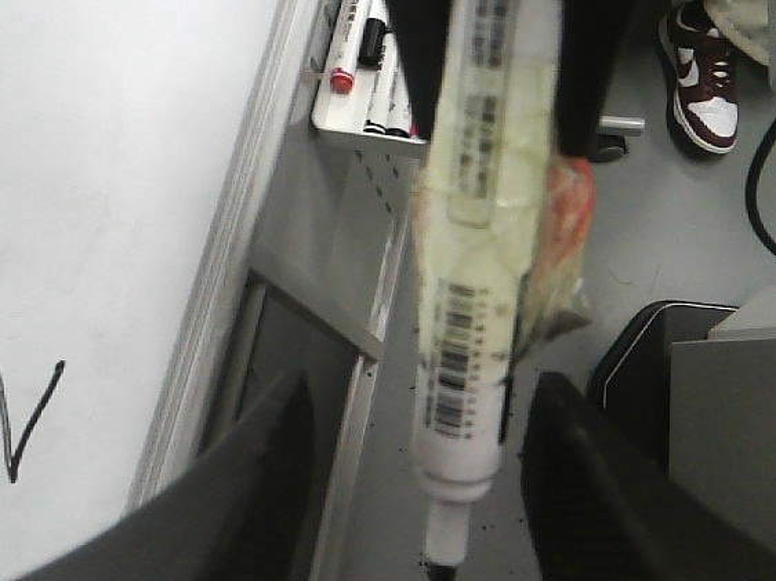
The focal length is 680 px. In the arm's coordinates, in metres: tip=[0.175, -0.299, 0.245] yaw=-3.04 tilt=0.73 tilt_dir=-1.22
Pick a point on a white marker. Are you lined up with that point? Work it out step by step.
White marker: at (356, 6)
Going straight down, the gripper lands at: (418, 419)
Offset right in the image ≈ -0.102 m
Offset up in the image ≈ 0.301 m
Image right, in the arm's axes = (cos(yaw), sin(yaw)) = (cos(-3.04), sin(-3.04)) = (-0.995, -0.101)
Image up, in the arm's axes = (-sin(yaw), cos(yaw)) = (0.101, -0.995)
Move = offset right * image right + offset up * image up = -0.102 * (-0.995, -0.101) + 0.301 * (0.101, -0.995) = (0.132, -0.289) m
Goal = tip + move = (0.175, -0.299) + (0.132, -0.289) = (0.307, -0.588) m
Length of the move = sqrt(0.132^2 + (-0.289)^2) = 0.318 m
Lined up (within 0.02 m)? 0.318 >= 0.02, so no
